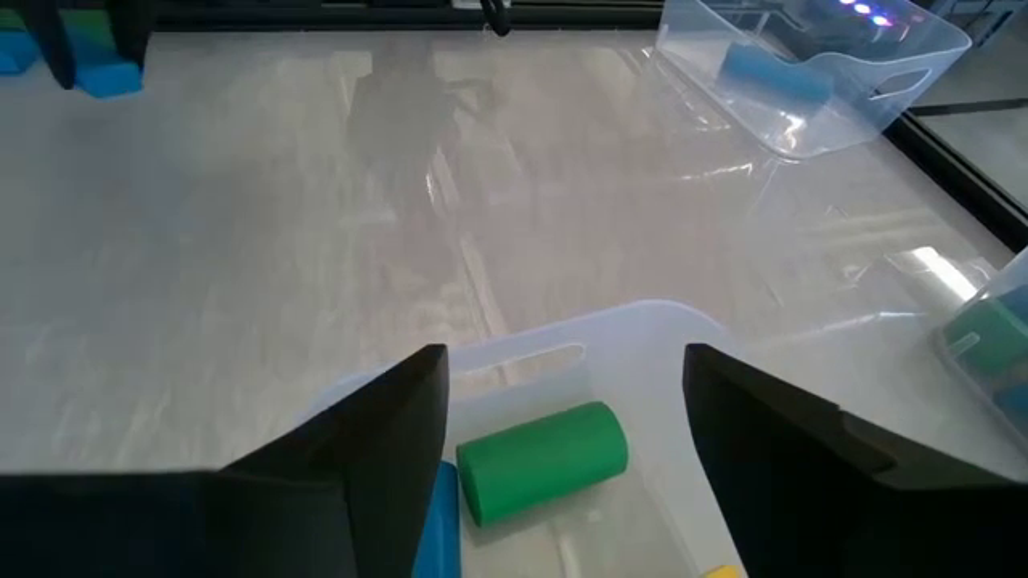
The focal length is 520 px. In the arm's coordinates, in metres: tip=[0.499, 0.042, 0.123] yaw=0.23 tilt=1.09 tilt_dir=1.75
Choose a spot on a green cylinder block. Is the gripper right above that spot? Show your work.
Green cylinder block: at (540, 459)
Where the gripper would land: (508, 544)
Gap right in the picture ≈ 0.009 m
Gap up in the picture ≈ 0.020 m
Picture right, in the arm's axes = (cos(yaw), sin(yaw)) = (cos(0.23), sin(0.23)) = (0.974, 0.228)
Picture up, in the arm's axes = (-sin(yaw), cos(yaw)) = (-0.228, 0.974)
Move = gap right · picture right + gap up · picture up = 0.009 · (0.974, 0.228) + 0.020 · (-0.228, 0.974) = (0.004, 0.022) m
New position = tip + move = (0.499, 0.042) + (0.004, 0.022) = (0.503, 0.064) m
Length of the move = √(0.004² + 0.022²) = 0.022 m
Lined up (within 0.02 m)? 0.022 ≥ 0.02, so no
